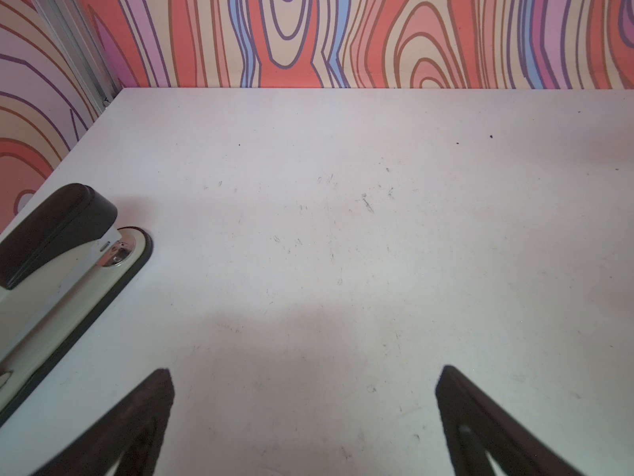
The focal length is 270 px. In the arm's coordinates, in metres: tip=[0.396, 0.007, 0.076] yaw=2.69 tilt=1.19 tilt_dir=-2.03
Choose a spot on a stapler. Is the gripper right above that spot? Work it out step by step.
Stapler: at (40, 284)
Spot straight below the gripper: (296, 421)
Gap right in the picture ≈ -0.141 m
Gap up in the picture ≈ 0.056 m
Picture right, in the arm's axes = (cos(yaw), sin(yaw)) = (cos(2.69), sin(2.69)) = (-0.900, 0.436)
Picture up, in the arm's axes = (-sin(yaw), cos(yaw)) = (-0.436, -0.900)
Move = gap right × picture right + gap up × picture up = -0.141 × (-0.900, 0.436) + 0.056 × (-0.436, -0.900) = (0.102, -0.112) m
New position = tip + move = (0.396, 0.007) + (0.102, -0.112) = (0.498, -0.105) m
Distance to move = √(0.102² + (-0.112)²) = 0.151 m
Lined up (within 0.02 m)? 0.151 ≥ 0.02, so no
